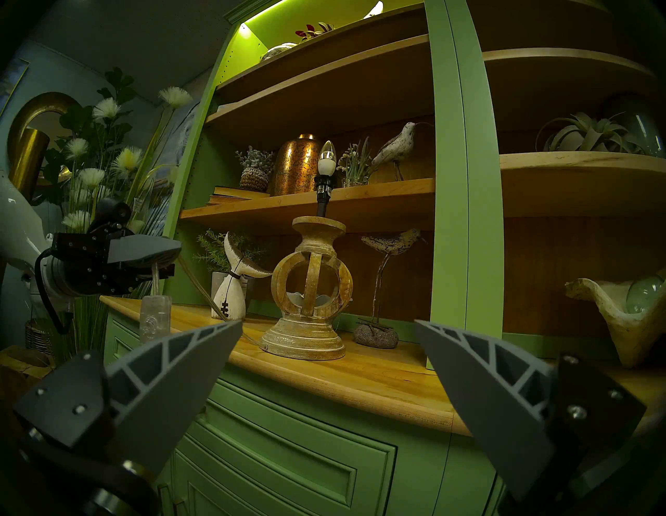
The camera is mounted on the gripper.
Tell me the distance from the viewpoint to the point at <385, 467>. 24.1 cm.
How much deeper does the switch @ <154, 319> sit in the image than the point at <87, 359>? 16.2 cm.
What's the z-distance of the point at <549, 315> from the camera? 49.2 cm.
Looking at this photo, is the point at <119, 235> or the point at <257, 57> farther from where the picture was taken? The point at <257, 57>.
